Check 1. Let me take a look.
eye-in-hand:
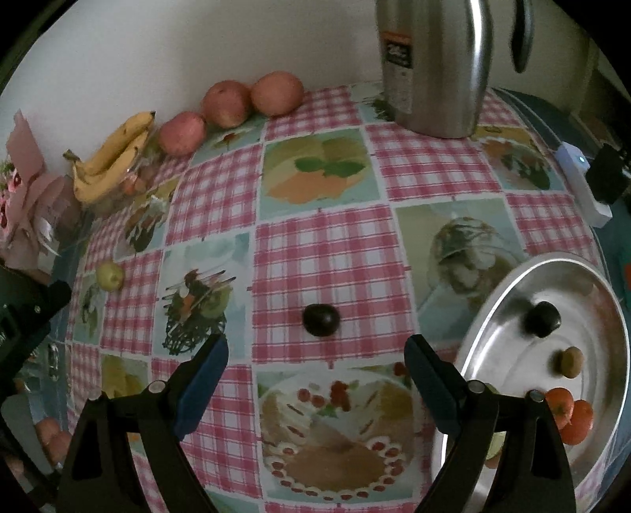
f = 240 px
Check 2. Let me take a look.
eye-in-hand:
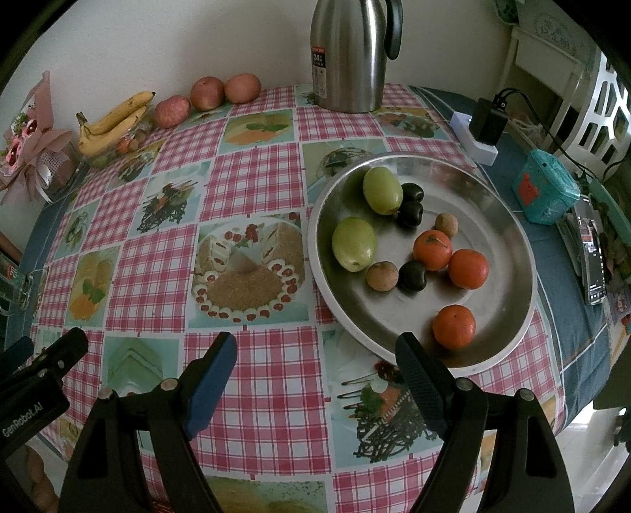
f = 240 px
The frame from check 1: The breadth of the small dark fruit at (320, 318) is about 2.6 cm.
